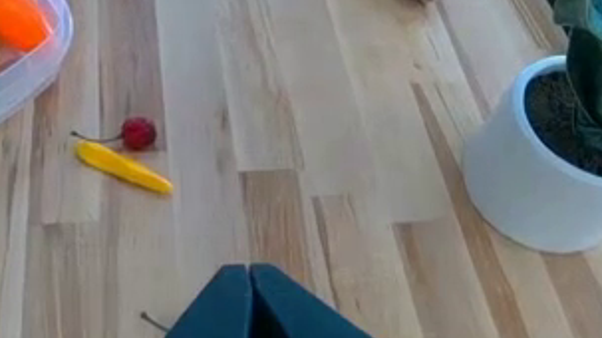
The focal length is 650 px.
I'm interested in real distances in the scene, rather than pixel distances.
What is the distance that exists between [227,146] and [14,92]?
0.450 feet

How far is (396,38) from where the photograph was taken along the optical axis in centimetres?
49.9

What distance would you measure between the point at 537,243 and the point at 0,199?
31.9 centimetres

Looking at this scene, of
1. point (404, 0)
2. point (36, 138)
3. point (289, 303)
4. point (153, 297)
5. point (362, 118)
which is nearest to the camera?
point (289, 303)

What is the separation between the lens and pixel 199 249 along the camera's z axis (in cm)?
36.9

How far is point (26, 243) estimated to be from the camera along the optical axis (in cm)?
34.9

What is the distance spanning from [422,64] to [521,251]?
15.3 centimetres

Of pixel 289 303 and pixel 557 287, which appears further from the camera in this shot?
pixel 557 287

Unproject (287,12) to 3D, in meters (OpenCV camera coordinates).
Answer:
(-0.012, -0.118, 0.496)

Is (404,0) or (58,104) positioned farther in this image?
(404,0)

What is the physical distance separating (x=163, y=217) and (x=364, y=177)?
0.130 meters

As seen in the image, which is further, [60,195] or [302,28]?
[302,28]

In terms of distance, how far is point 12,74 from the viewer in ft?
1.227

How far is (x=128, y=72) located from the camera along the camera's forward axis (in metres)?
0.434

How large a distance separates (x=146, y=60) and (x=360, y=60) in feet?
0.504

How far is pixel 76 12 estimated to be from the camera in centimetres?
45.8

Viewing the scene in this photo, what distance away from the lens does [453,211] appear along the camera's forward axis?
0.419 meters

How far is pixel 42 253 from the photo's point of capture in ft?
1.140

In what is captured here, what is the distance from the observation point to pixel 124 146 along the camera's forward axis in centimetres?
39.9

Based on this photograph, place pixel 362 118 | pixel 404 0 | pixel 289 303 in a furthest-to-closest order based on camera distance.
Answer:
pixel 404 0 > pixel 362 118 > pixel 289 303

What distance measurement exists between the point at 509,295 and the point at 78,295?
0.803ft

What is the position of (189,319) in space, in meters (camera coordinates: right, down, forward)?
(-0.014, 0.019, 0.082)

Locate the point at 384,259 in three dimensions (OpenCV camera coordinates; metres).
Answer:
(0.047, 0.053, 0.391)
